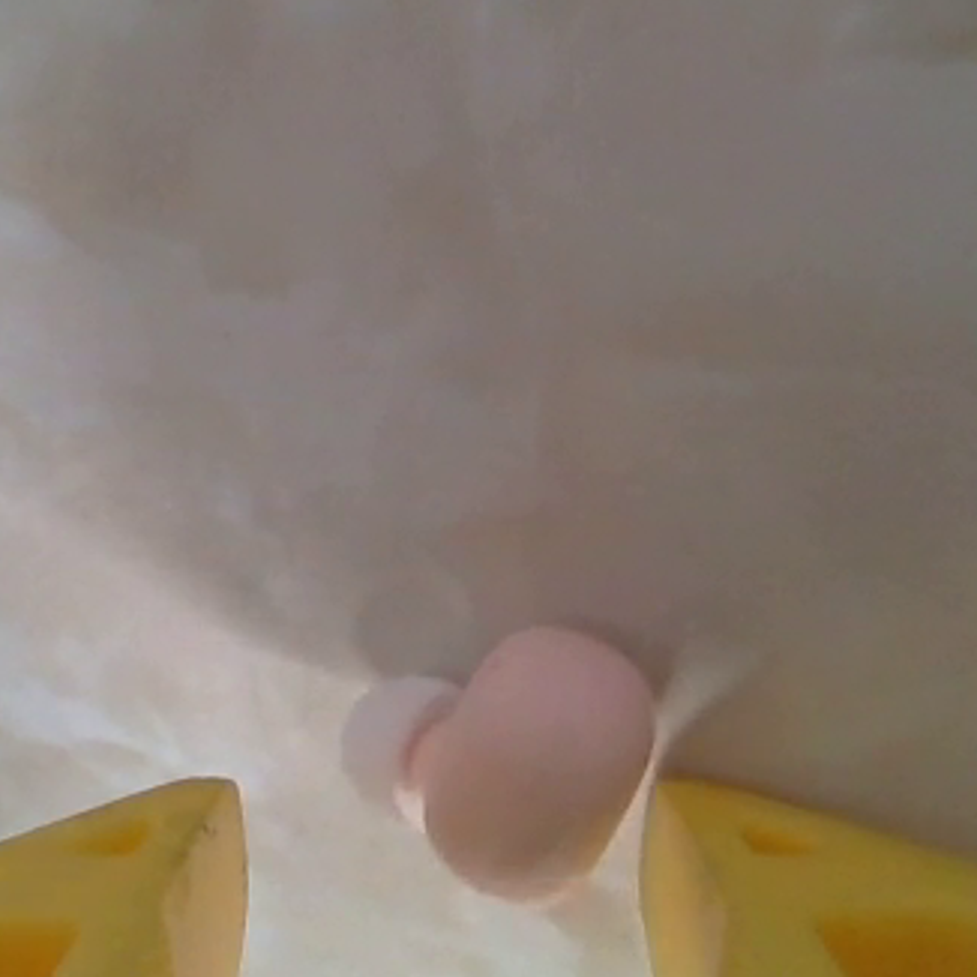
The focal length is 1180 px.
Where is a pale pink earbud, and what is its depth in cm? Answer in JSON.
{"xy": [516, 768], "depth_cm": 8.5}
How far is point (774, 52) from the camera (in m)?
0.070
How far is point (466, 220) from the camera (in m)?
0.084
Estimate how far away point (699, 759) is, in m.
0.089
